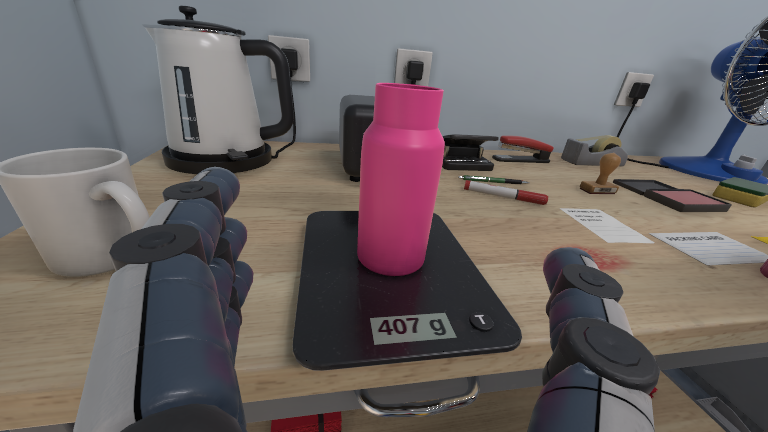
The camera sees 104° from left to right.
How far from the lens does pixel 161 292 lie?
2.16 inches

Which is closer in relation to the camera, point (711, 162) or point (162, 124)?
point (162, 124)

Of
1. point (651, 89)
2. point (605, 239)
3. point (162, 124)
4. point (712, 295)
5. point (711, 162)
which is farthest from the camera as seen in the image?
point (651, 89)

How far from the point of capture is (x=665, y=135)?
91.6 cm

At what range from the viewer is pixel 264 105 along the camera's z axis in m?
0.69

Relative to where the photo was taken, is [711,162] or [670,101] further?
[670,101]

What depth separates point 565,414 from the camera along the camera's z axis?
0.06 m

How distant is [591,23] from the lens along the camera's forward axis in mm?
729

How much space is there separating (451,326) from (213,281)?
7.56 inches

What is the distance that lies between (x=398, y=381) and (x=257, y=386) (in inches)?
4.08

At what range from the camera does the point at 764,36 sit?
2.095ft

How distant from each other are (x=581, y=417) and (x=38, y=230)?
0.36 m

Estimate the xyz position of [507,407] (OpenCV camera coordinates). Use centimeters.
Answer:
(34.4, 53.4, 83.4)

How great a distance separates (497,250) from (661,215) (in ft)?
1.19

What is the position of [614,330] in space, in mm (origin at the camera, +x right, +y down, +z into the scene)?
(65, 32, 85)

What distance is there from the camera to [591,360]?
0.07 meters

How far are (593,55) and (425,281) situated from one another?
845 mm

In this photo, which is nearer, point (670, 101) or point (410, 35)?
point (410, 35)

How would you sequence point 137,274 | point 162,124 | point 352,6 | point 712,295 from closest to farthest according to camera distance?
point 137,274, point 712,295, point 352,6, point 162,124

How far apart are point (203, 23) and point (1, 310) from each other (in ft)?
1.35

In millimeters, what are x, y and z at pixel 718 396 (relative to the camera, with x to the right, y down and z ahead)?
(1303, 703, 1166)

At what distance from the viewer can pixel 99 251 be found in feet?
0.85

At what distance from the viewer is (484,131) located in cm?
81.0
